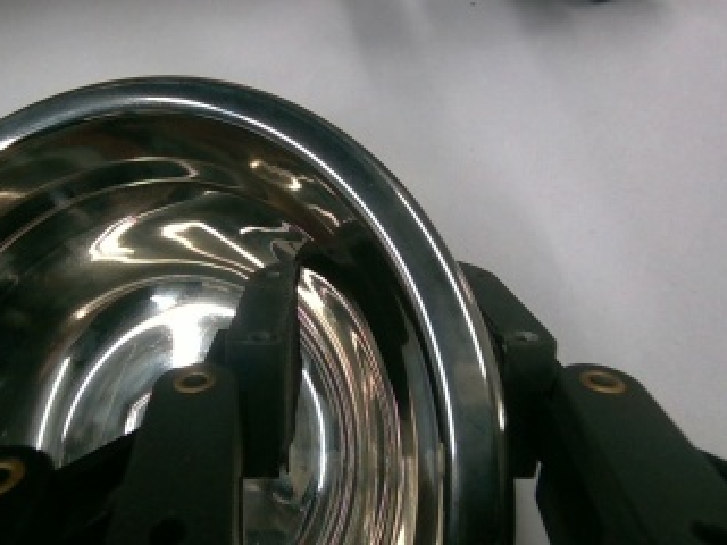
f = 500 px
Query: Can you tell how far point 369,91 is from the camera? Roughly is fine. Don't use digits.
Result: Fourteen centimetres.
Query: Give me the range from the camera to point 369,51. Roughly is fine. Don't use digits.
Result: Fifteen centimetres.
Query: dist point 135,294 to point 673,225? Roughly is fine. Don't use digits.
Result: Twelve centimetres.
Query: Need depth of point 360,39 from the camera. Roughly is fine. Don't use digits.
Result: Fifteen centimetres.
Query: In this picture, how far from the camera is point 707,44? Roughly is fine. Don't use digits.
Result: Twelve centimetres.
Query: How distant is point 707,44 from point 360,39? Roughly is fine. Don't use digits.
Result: Nine centimetres.
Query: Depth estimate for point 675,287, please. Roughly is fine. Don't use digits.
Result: Eleven centimetres.
